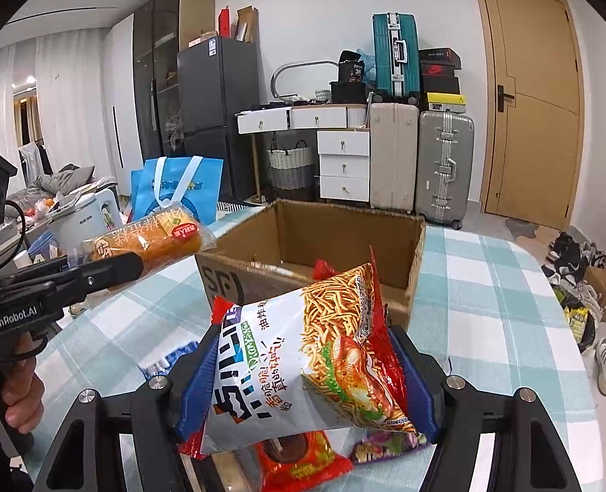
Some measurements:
[request] From the viewpoint of this shot, is the purple packet at pixel (385, 444) under 10 inches away?
[reply] yes
[request] Please determine whether the surface at (347, 347) is closer to the camera than the red packet at pixel (297, 461).
[reply] yes
[request] For the surface at (489, 412) and the surface at (296, 203), which is farther from the camera?
[reply] surface at (296, 203)
[request] Tell which is farther away: the surface at (184, 76) or the surface at (159, 139).
[reply] surface at (159, 139)
[request] How much is the distance from the red packet at pixel (297, 461) to the purple packet at pixel (385, 444), in inches? Just the number.
[reply] 2.5
[request] How far does the surface at (150, 344) lie from the point of view of this shot, in inches? Just the number.
[reply] 10.0
[request] Estimate depth: the surface at (457, 107). Use inches. Just the number.
[reply] 54.1
[request] Please give distance of the surface at (150, 344) from the surface at (457, 107). Use inches. Just the number.
[reply] 75.9
